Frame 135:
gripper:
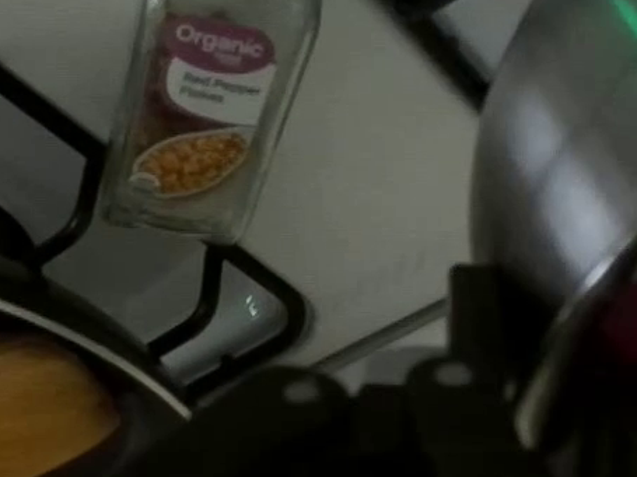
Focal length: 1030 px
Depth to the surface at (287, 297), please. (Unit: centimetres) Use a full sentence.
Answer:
As far as I can tell, the surface at (287, 297) is 38.0 cm from the camera.
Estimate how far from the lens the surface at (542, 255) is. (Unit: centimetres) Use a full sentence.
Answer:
The camera is separated from the surface at (542, 255) by 13.6 cm.
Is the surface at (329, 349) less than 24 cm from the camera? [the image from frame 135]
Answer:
No
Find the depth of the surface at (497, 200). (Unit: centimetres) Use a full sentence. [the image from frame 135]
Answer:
Along the camera's viewing axis, the surface at (497, 200) is 15.1 cm out.
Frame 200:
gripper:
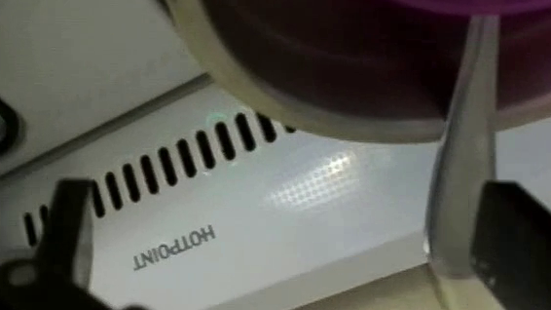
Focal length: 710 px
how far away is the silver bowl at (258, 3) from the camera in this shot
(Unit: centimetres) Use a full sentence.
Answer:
The distance between the lens and the silver bowl at (258, 3) is 20.5 cm.
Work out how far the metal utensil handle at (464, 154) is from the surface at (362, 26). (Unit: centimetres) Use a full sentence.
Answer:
The distance separating the metal utensil handle at (464, 154) and the surface at (362, 26) is roughly 4.9 cm.
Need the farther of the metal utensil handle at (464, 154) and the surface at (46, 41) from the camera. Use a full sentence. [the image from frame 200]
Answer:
Given the metal utensil handle at (464, 154) and the surface at (46, 41), the farther one from the lens is the surface at (46, 41).
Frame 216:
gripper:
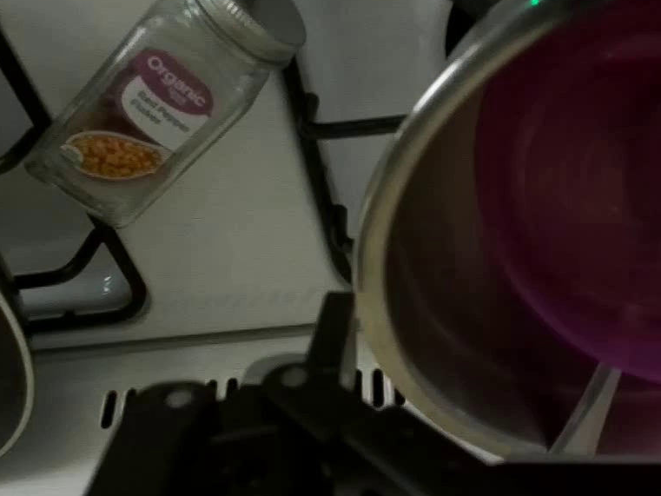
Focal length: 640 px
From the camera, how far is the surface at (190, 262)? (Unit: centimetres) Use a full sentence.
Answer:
The surface at (190, 262) is at a depth of 32.7 cm.
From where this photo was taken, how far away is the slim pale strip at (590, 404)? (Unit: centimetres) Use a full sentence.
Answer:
The image puts the slim pale strip at (590, 404) at a depth of 19.2 cm.
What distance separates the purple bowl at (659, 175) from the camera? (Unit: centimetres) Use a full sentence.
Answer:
The depth of the purple bowl at (659, 175) is 18.2 cm.
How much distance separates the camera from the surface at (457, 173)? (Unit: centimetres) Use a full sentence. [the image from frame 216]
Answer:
The camera sees the surface at (457, 173) at a depth of 17.7 cm.
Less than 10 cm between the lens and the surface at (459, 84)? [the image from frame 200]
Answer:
No
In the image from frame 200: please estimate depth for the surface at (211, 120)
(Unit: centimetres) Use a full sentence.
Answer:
Along the camera's viewing axis, the surface at (211, 120) is 35.5 cm out.
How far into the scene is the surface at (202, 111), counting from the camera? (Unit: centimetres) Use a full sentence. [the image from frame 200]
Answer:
From the lens, the surface at (202, 111) is about 35.8 cm away.
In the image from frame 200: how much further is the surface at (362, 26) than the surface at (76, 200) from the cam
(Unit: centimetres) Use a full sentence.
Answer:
Depth-wise, the surface at (362, 26) exceeds the surface at (76, 200) by 9.3 cm.
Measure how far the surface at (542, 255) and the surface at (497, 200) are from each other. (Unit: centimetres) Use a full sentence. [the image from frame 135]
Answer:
The surface at (542, 255) and the surface at (497, 200) are 1.7 cm apart.
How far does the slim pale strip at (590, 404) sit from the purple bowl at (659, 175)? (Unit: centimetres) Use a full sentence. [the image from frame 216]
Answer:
As the crow flies, the purple bowl at (659, 175) to the slim pale strip at (590, 404) is 7.4 cm.
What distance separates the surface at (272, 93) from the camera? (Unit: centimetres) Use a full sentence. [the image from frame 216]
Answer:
The image puts the surface at (272, 93) at a depth of 26.1 cm.
